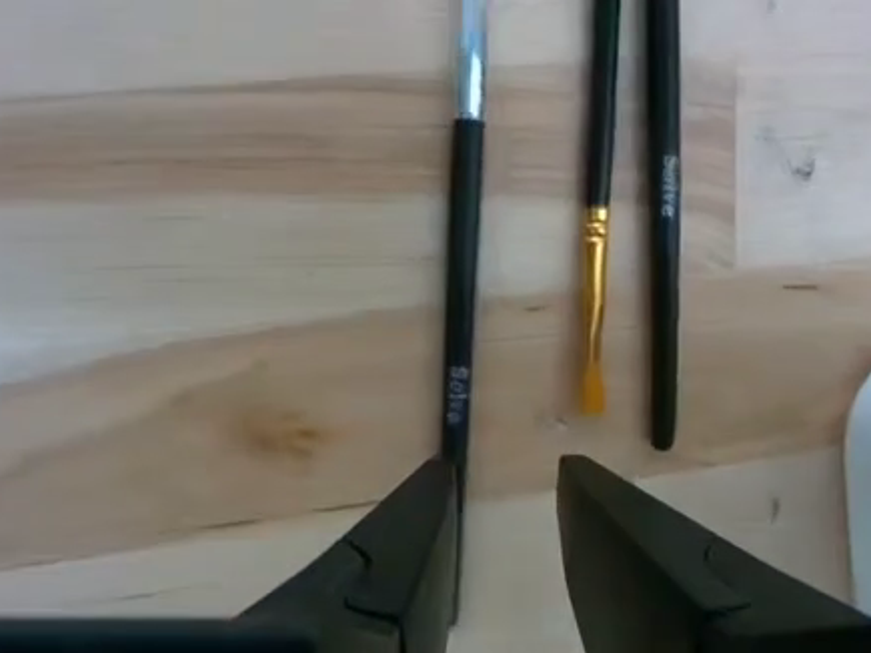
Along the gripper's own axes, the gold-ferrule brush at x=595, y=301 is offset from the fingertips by 0.02 m right, 0.02 m up and 0.03 m forward.
